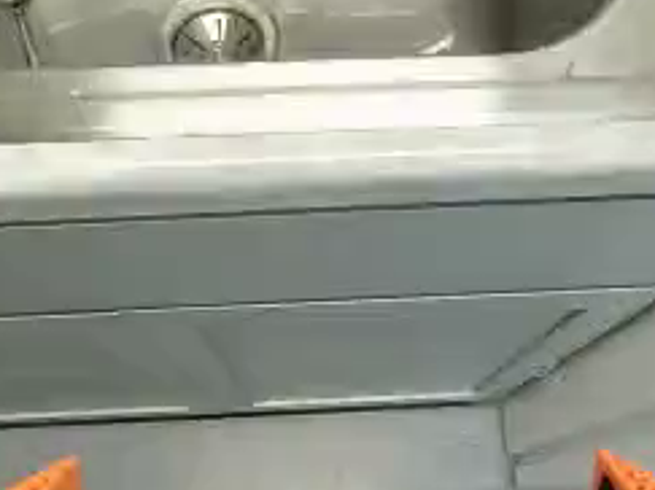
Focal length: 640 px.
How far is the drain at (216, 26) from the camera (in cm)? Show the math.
Physical span ≈ 9.9 cm
Endpoints: (168, 26), (273, 26)
Span in pixels = 273 - 168 = 105 px
Distance = focal length × physical span / span in pixels = 640 × 9.9 / 105 = 60.3 cm
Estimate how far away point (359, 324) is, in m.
0.588
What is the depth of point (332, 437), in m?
1.161
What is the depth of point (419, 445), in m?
1.161
